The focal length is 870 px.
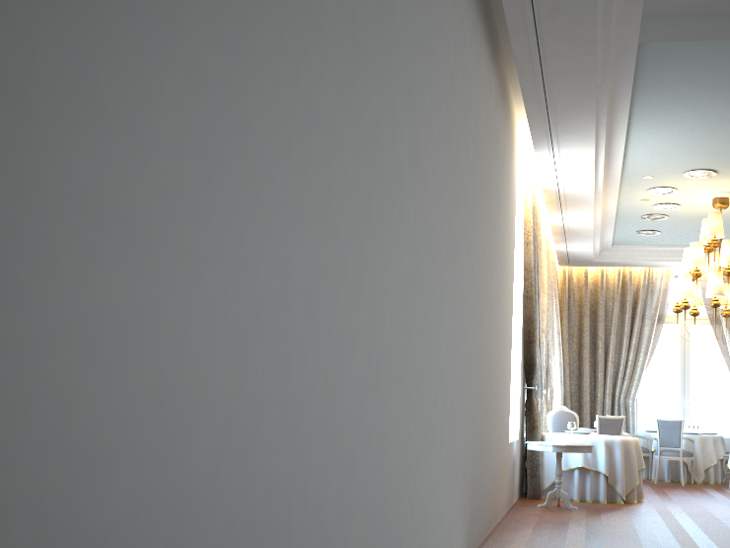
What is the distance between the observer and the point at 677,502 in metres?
11.5

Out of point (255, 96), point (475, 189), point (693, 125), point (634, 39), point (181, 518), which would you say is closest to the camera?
point (181, 518)

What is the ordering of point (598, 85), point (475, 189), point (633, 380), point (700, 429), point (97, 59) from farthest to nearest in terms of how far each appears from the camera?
point (700, 429)
point (633, 380)
point (598, 85)
point (475, 189)
point (97, 59)

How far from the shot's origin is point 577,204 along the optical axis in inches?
484

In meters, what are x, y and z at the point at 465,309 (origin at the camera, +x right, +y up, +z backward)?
(0.72, -0.25, -6.23)

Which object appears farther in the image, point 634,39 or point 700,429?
point 700,429

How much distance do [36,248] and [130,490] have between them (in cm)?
56

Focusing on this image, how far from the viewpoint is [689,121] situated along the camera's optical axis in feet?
30.6

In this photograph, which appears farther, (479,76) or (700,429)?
(700,429)

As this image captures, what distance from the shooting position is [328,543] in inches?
120

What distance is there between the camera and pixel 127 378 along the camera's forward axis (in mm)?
1747

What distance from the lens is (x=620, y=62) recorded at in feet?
25.4

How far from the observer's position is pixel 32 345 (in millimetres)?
1457

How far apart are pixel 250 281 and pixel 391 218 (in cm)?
167

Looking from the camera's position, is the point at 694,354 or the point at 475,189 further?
the point at 694,354

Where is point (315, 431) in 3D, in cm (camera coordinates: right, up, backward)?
(-16, -52, -290)

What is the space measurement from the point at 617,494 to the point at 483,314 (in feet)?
16.5

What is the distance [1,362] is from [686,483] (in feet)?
49.5

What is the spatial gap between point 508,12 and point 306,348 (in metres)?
4.44

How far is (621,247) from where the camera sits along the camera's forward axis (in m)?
16.3

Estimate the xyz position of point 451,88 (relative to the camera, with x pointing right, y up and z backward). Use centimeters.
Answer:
(54, 116, -550)

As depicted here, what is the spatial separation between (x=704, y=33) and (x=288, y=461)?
6.19 meters

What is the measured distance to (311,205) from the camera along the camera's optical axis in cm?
284
